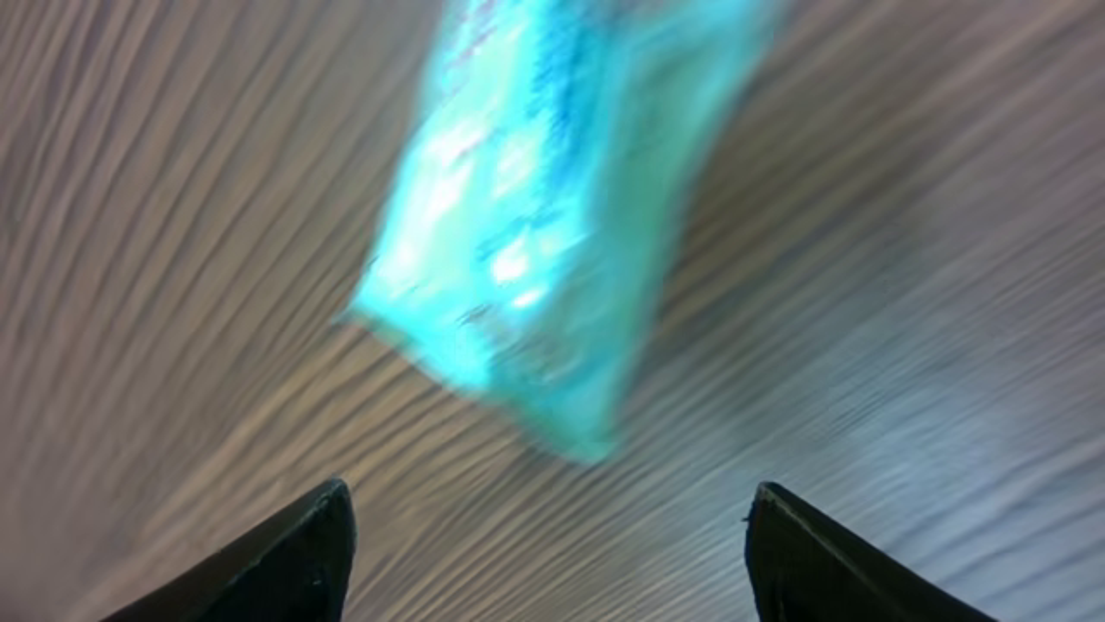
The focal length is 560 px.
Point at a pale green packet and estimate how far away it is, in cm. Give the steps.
Pixel: (577, 95)
Opposite edges: (415, 133), (676, 233)
Size in the image = sqrt((676 - 415)^2 + (233 - 133)^2) = 280 px
Actual size: about 7.8 cm
Depth = focal length * actual size / size in the image = 560 * 7.8 / 280 = 15.6 cm
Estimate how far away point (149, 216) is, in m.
0.184
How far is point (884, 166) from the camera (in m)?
0.139
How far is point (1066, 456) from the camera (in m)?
0.150
